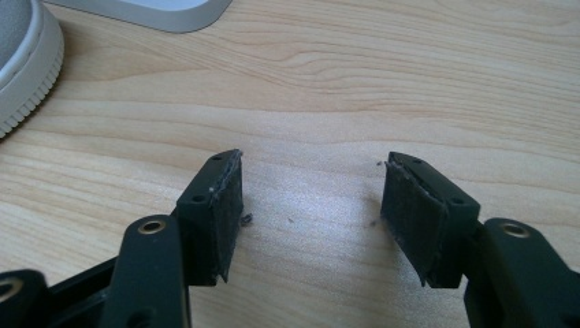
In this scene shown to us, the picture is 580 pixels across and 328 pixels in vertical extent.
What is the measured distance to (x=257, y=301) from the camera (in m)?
0.093

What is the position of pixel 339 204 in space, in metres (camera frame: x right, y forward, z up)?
(0.018, 0.109, -0.015)

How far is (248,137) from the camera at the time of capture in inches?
4.85

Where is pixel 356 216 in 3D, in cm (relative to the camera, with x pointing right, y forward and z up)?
(2.4, 10.7, -1.9)

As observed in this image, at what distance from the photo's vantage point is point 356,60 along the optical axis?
5.76 inches

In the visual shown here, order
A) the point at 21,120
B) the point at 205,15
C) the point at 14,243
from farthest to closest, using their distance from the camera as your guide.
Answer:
the point at 205,15 → the point at 21,120 → the point at 14,243

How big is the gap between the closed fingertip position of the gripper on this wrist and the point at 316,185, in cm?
0.2

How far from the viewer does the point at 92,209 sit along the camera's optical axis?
0.350ft

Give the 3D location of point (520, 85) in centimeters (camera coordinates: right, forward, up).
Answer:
(10.9, 14.0, 3.7)

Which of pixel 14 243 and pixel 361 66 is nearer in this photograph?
pixel 14 243

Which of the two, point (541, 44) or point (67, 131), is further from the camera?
point (541, 44)

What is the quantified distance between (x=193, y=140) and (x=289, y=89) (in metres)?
0.048

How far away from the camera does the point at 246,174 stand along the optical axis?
0.114 metres

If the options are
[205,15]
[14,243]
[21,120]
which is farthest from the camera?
[205,15]

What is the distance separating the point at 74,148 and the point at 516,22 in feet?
0.749

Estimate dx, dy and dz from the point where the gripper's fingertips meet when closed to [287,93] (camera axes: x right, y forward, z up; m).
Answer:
(-0.010, 0.023, 0.038)

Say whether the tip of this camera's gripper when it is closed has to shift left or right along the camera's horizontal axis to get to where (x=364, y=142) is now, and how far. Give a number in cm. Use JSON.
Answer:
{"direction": "right", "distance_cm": 2.2}

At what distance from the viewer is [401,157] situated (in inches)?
3.52

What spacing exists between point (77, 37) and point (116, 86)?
0.149 feet

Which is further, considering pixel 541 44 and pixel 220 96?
pixel 541 44

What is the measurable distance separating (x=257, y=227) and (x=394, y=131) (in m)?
0.069

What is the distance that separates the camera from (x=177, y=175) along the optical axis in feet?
0.374

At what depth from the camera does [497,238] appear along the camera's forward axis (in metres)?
0.060

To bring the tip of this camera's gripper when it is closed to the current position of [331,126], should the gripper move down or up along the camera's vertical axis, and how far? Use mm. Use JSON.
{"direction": "up", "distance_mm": 22}

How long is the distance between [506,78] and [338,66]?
81 millimetres

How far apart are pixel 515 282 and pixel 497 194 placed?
0.240 ft

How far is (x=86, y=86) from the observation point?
136mm
